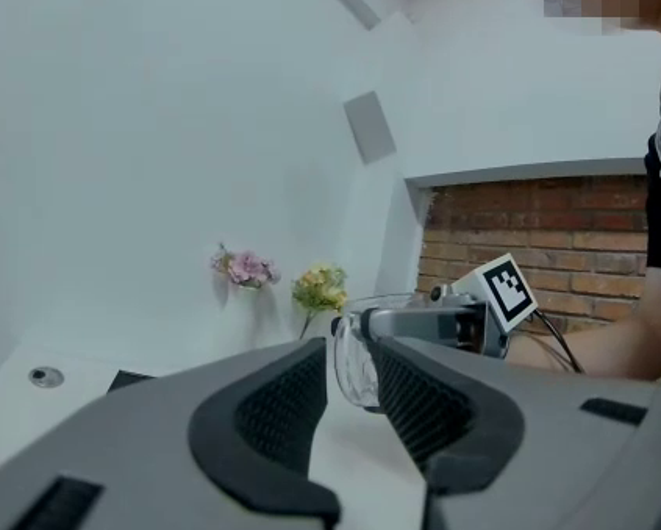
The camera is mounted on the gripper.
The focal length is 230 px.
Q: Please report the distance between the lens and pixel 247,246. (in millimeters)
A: 573 mm
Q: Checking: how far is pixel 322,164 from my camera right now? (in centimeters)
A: 68.1 cm
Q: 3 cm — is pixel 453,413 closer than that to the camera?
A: No
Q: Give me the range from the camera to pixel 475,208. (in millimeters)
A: 667 mm
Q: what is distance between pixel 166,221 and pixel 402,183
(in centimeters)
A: 67.2 cm
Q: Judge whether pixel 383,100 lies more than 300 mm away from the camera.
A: Yes
